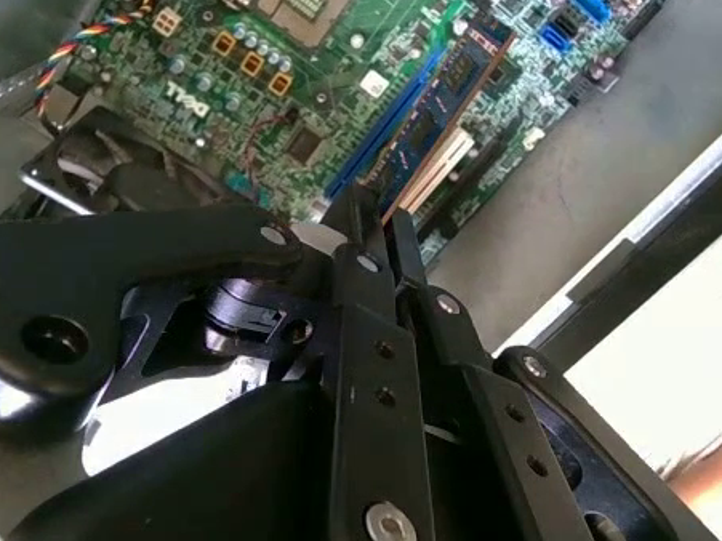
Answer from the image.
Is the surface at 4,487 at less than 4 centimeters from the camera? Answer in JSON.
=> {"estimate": false}
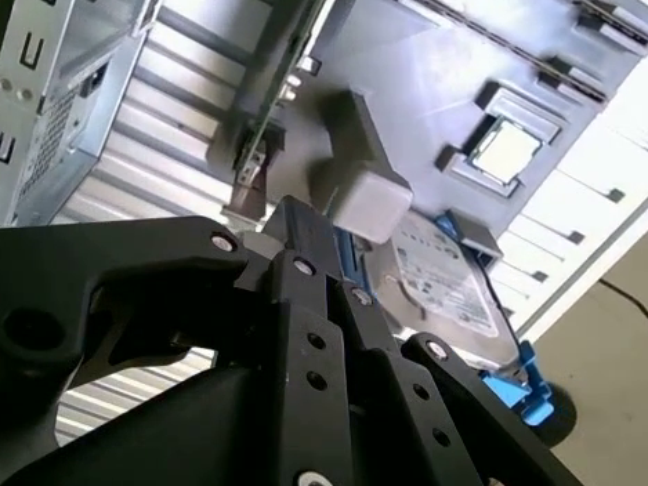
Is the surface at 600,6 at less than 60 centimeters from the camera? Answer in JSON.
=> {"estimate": true}
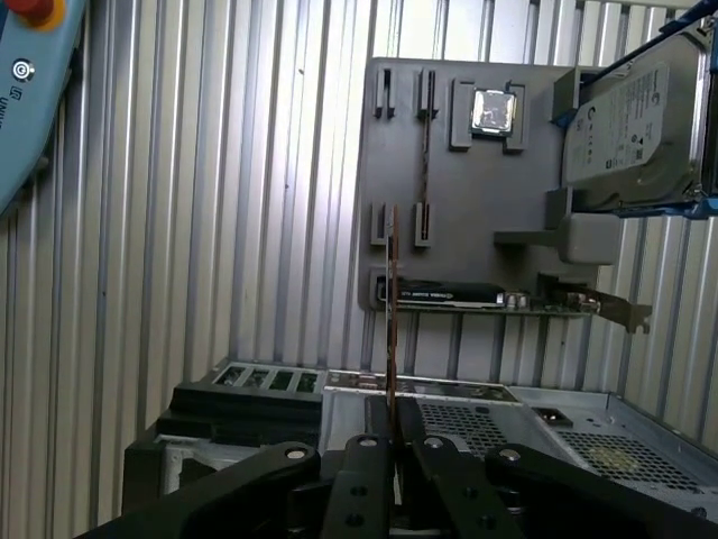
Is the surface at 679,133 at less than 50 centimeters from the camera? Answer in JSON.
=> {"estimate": true}
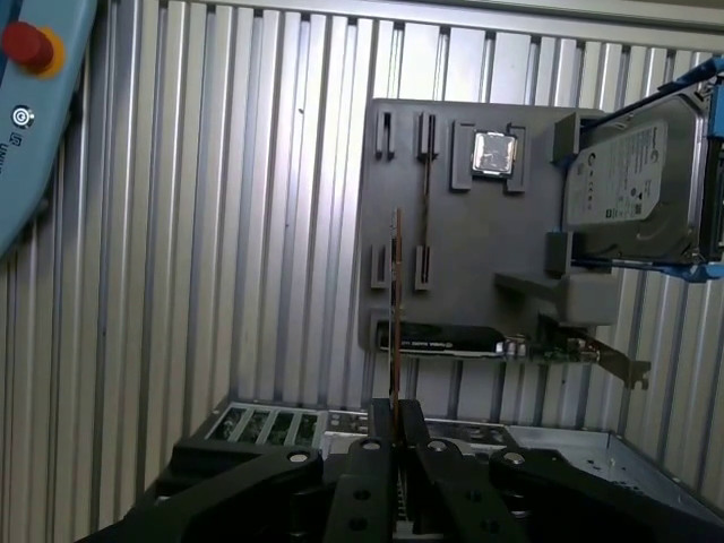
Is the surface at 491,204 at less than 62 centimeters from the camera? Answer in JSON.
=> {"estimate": true}
